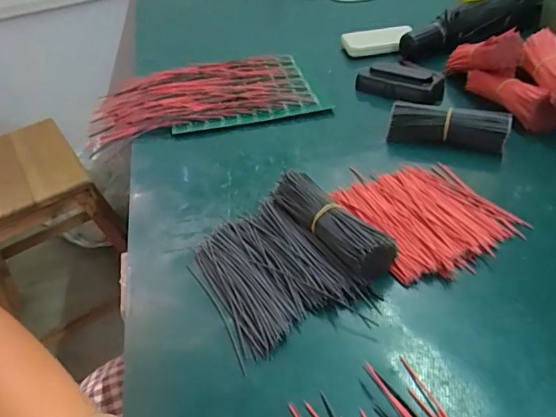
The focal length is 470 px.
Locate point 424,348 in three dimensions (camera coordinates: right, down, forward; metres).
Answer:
(0.095, 0.091, 0.304)

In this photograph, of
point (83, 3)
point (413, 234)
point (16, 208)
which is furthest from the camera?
point (83, 3)

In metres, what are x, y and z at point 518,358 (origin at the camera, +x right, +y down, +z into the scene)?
(0.148, 0.092, 0.288)

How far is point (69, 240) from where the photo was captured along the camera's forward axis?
4.905ft

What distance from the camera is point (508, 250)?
0.363 meters

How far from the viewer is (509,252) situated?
361 mm

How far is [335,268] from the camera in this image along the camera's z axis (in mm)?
346

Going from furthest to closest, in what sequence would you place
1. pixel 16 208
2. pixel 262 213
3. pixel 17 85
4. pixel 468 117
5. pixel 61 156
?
pixel 17 85 → pixel 61 156 → pixel 16 208 → pixel 468 117 → pixel 262 213

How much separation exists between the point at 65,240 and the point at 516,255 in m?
1.438

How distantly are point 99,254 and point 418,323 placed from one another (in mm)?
1325

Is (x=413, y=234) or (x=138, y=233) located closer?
(x=413, y=234)

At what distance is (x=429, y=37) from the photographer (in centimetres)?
62.5

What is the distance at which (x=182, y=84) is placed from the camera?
64.5 cm

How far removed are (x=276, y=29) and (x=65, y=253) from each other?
96.9cm

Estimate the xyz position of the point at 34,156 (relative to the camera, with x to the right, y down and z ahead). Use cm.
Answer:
(-52.6, -11.2, 101.3)

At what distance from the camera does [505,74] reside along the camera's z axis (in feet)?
1.687

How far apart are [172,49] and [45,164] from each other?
50.9 centimetres

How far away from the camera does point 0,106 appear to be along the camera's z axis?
1.483m

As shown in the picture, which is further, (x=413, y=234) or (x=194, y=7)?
(x=194, y=7)

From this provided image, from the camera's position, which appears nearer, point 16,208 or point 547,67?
point 547,67

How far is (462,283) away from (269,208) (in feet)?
0.545

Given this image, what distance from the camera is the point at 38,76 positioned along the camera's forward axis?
1435 millimetres

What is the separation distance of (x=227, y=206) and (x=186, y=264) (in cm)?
8.1
